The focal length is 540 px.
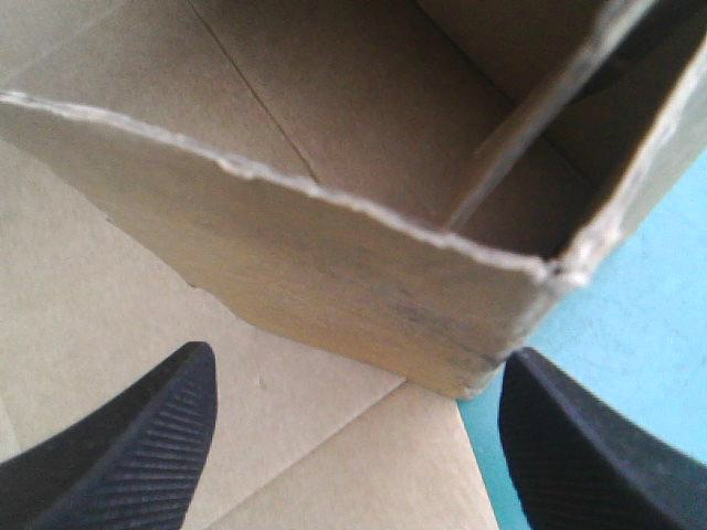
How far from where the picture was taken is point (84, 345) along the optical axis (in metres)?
0.263

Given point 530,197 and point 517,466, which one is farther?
point 530,197

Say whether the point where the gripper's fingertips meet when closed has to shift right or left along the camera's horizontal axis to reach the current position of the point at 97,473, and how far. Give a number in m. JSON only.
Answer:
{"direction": "left", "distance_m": 0.034}

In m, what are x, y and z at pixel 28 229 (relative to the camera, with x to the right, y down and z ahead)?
(-0.170, -0.005, 0.290)

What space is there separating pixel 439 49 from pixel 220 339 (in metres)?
0.178

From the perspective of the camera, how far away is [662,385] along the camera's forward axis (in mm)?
214

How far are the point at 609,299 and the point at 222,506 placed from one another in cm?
18.2

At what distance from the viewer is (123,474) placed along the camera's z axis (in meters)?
0.077

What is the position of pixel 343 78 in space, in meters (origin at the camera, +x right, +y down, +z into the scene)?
(-0.005, -0.083, 0.282)

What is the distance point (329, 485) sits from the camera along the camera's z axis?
0.737 feet

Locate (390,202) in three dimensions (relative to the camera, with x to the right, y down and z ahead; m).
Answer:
(0.018, -0.017, 0.257)

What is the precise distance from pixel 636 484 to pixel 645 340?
17.1 cm

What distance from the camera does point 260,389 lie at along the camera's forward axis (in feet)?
0.794

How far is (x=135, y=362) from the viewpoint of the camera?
0.839ft

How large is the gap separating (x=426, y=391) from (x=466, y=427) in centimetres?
2.1

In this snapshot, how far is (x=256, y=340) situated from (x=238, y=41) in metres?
0.165

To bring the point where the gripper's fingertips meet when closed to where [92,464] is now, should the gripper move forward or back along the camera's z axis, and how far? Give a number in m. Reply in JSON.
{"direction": "back", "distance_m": 0.050}

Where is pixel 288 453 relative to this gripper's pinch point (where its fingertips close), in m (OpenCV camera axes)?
(-0.028, 0.058, 0.109)

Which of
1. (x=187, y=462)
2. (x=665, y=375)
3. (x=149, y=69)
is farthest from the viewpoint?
(x=149, y=69)

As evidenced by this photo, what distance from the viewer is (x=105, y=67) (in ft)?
1.028

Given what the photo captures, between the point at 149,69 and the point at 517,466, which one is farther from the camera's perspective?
the point at 149,69

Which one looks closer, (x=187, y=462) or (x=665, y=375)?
(x=187, y=462)

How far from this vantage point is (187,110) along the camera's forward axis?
0.295 meters

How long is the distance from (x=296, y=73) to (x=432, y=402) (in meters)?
0.178

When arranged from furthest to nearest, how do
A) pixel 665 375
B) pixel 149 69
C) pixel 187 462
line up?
1. pixel 149 69
2. pixel 665 375
3. pixel 187 462

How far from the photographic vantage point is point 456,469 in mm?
218

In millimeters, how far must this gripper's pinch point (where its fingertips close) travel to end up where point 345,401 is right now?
117
